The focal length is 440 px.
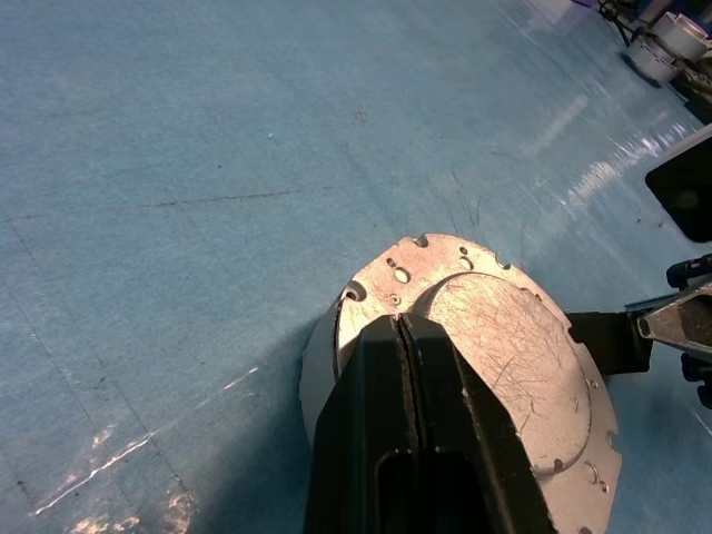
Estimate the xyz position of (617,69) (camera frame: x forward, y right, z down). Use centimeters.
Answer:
(60.1, 36.4, -27.9)

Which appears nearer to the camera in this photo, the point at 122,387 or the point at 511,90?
the point at 122,387

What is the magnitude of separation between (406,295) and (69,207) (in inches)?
4.02

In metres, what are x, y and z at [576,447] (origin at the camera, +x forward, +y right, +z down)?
(0.110, 0.056, 0.045)

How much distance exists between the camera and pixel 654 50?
63.5 centimetres

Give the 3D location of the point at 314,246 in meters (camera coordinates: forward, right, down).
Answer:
(0.166, -0.016, -0.009)

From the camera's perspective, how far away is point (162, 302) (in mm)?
127

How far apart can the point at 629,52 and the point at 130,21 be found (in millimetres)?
743

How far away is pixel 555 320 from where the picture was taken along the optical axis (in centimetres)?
13.2

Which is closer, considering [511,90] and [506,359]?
[506,359]

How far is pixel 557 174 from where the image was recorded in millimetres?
314

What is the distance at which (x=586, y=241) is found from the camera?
281 mm

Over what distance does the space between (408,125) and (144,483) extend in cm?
20.9

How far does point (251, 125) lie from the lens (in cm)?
18.3

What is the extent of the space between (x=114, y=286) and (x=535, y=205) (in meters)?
0.238

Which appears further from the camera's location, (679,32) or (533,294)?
(679,32)

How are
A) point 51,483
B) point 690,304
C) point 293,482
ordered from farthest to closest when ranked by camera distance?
point 690,304
point 293,482
point 51,483

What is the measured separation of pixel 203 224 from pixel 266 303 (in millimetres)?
35

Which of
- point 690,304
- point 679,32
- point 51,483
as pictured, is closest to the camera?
point 51,483

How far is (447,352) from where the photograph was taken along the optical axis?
0.079 m

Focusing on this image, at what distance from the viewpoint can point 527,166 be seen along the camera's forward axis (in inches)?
11.67

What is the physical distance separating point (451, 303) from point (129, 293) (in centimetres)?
8.9

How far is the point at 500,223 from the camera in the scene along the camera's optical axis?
23.9cm
